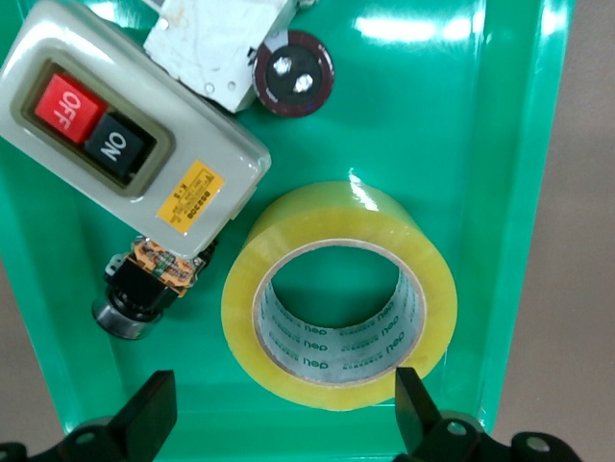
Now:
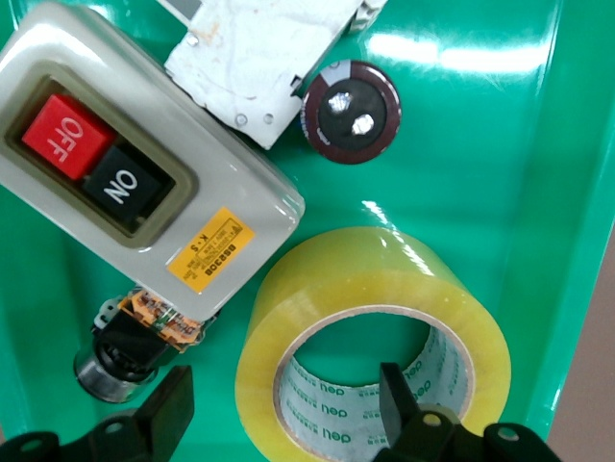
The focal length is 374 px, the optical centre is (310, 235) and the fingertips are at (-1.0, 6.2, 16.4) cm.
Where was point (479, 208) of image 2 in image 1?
[434, 158]
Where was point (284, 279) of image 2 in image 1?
[260, 224]
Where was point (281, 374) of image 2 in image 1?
[259, 305]
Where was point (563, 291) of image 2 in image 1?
[506, 225]
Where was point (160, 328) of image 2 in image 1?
[160, 273]
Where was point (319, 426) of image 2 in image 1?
[300, 356]
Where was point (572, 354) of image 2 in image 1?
[520, 283]
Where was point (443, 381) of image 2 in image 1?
[406, 313]
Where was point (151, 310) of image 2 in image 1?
[150, 258]
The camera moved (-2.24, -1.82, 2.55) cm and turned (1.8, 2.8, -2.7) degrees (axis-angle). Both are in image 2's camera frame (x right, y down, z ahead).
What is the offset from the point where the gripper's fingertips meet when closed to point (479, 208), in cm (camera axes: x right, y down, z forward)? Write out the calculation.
Same point in image 1: (434, 158)
Lens distortion: small
With the camera's turn undone = (434, 158) rotated by (-1.8, -2.8, 2.7) degrees = (417, 177)
Disparity in x = 417 - 479 = -62 px
Pixels from centre = 417 - 310 = 107 px
Depth = (focal length · move right - pixels from centre · move ahead) / disparity = (374 · (-2.24) - 107 · 2.55) / (-62) = (-837.76 - 272.85) / (-62) = -1110.61 / (-62) = 17.9 cm
Right of the camera = (x - centre x) · depth / focal length = (479 - 310) · 17.9 / 374 = 8.1 cm
Down from the camera = (y - centre y) · depth / focal length = (208 - 235) · 17.9 / 374 = -1.3 cm
From the fingertips = (right, down, depth) - fingertips = (8.1, -1.3, 17.9) - (-1.0, 6.2, 16.4) = (9.1, -7.5, 1.5) cm
Between the fingers? no
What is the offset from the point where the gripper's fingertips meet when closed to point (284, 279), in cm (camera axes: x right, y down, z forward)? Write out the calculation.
Same point in image 1: (260, 224)
Lens distortion: small
With the camera's turn undone = (260, 224) rotated by (-1.8, -2.8, 2.7) degrees = (242, 233)
Disparity in y = 233 - 279 = -46 px
Pixels from centre = 233 - 235 = -2 px
Depth = (focal length · move down - pixels from centre · move ahead) / disparity = (374 · (-1.82) - (-2) · 2.55) / (-46) = (-680.68 - (-5.1)) / (-46) = -675.58 / (-46) = 14.7 cm
Right of the camera = (x - centre x) · depth / focal length = (284 - 310) · 14.7 / 374 = -1.0 cm
Down from the camera = (y - centre y) · depth / focal length = (279 - 235) · 14.7 / 374 = 1.7 cm
From the fingertips = (right, down, depth) - fingertips = (-1.0, 1.7, 14.7) - (-1.0, 6.2, 16.4) = (0.0, -4.5, -1.7) cm
Between the fingers? no
